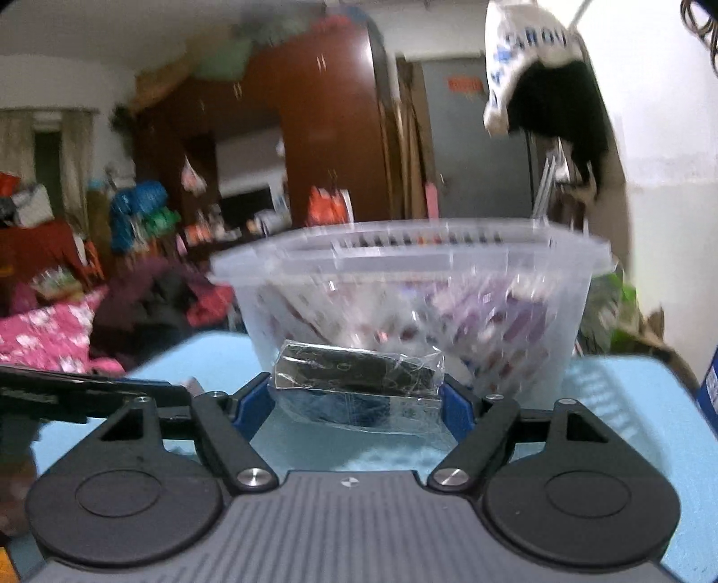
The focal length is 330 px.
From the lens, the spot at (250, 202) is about 2.9 m away.
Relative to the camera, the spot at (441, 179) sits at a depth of 2.4 m.
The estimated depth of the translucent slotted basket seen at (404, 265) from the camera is 0.2 m.
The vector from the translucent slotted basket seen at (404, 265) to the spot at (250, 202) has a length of 3.0 m.
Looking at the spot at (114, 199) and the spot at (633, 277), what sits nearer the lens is the spot at (633, 277).
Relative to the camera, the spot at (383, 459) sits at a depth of 0.2 m.
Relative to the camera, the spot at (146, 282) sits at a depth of 1.0 m.
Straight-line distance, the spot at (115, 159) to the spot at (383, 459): 4.2 m.
